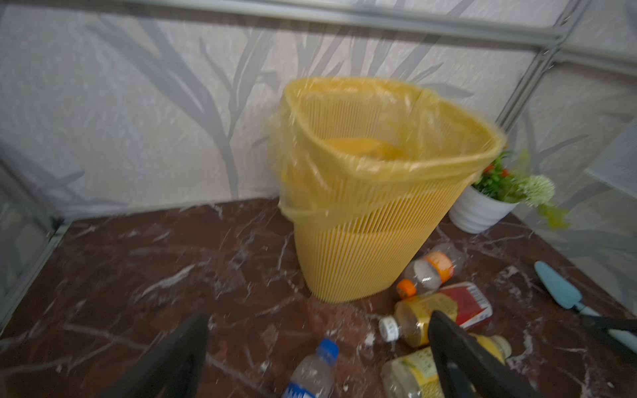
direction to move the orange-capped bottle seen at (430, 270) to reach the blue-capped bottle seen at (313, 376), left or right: left
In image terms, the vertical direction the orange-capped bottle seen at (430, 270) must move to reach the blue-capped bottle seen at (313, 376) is down.
